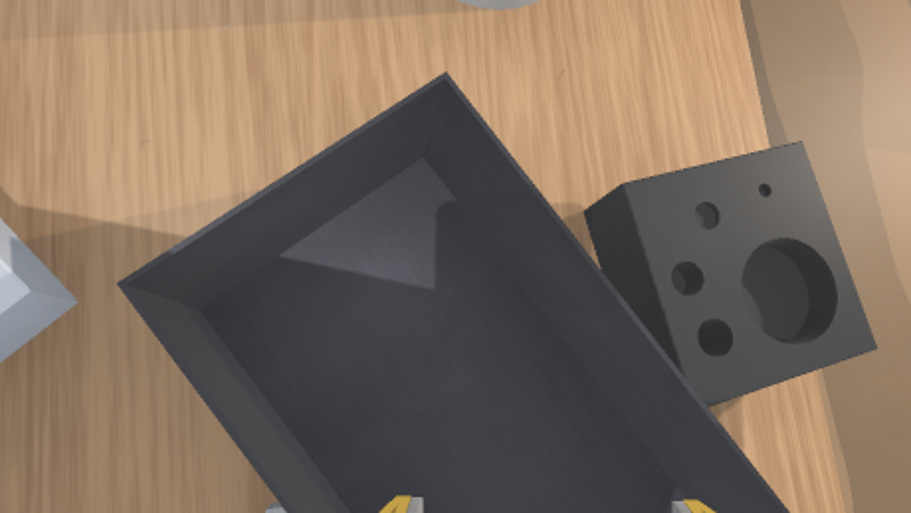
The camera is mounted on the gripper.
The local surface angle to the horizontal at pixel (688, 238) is 0°.
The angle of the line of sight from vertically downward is 13°.
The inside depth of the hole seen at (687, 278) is 0.5 in.
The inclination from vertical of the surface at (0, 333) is 0°.
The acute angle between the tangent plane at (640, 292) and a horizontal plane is 90°.
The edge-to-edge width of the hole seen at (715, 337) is 0.5 in.
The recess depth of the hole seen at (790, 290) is 0.6 in.
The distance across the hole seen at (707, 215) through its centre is 0.4 in.
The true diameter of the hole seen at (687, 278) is 0.4 in.
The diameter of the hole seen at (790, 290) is 1.4 in.
